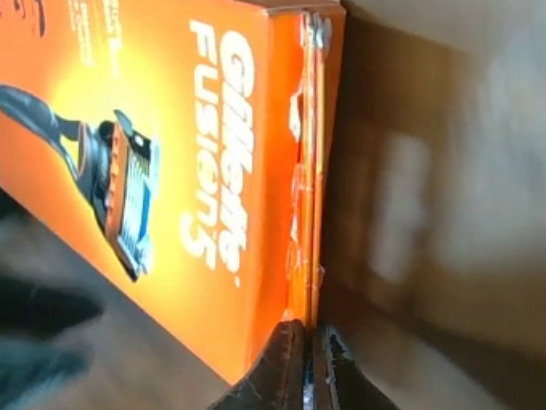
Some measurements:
Counting only the direction the gripper points, the orange box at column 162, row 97 is ahead of the jaw tips by 5.2 centimeters.
For the fingers to line up with the orange box, the hand should shift 3.8 centimeters to the left.
